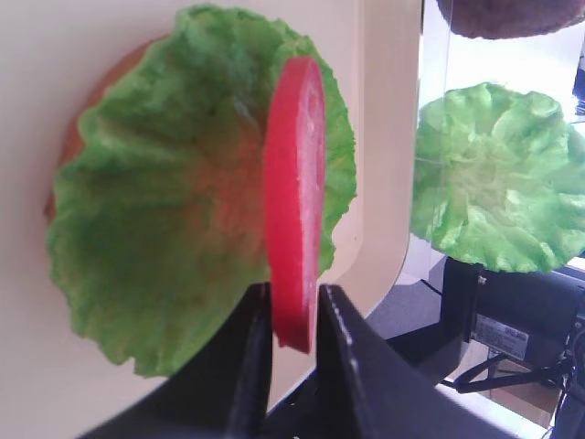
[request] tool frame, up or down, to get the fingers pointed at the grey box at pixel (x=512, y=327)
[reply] down
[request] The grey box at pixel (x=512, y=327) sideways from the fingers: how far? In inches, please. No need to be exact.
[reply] 8 in right
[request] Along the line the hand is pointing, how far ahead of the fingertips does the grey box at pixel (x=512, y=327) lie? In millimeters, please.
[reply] 258 mm
